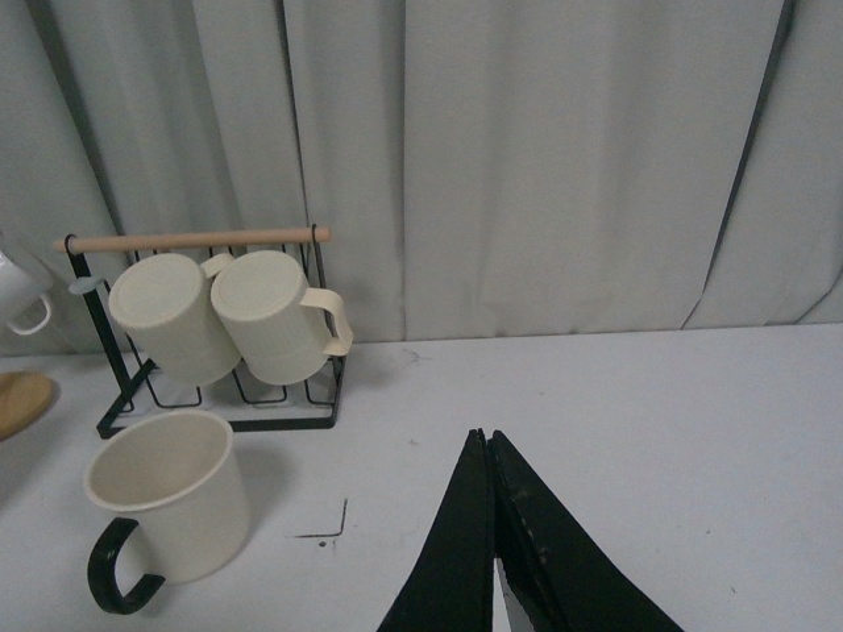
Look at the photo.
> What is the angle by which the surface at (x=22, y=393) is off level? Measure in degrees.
1
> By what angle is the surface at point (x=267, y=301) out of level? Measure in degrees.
30
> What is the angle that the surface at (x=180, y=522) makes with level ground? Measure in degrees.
83
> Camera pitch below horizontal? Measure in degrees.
29
